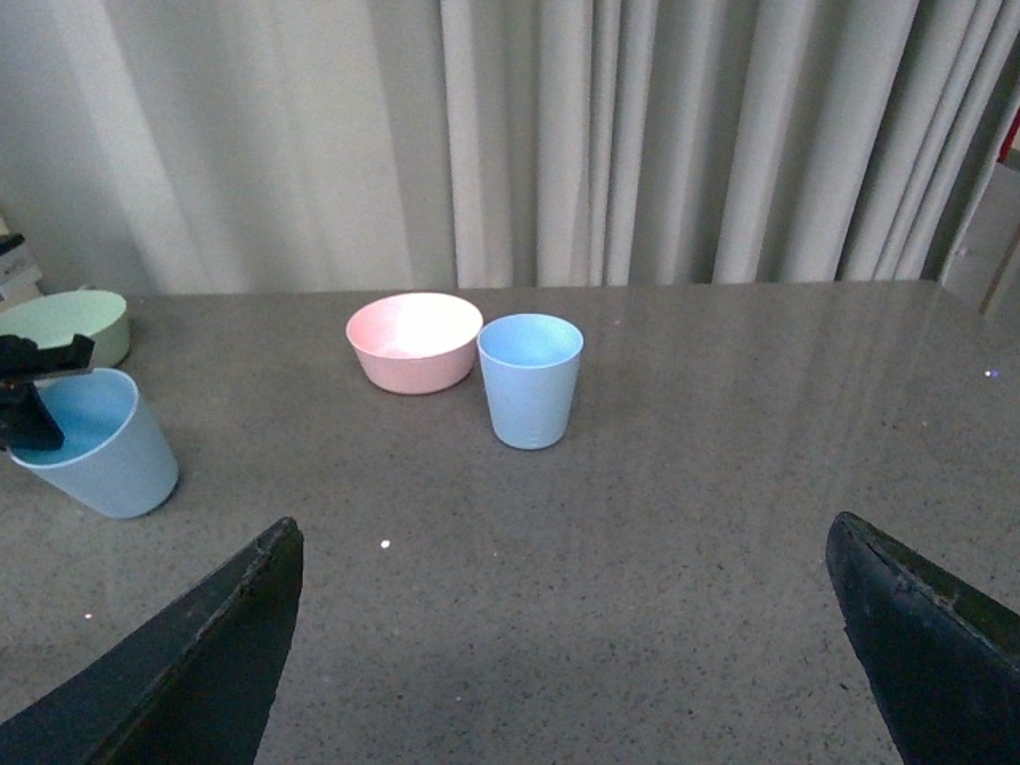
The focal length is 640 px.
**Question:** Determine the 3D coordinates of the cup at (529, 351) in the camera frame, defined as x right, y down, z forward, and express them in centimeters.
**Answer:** (1.5, -3.0, 50.1)

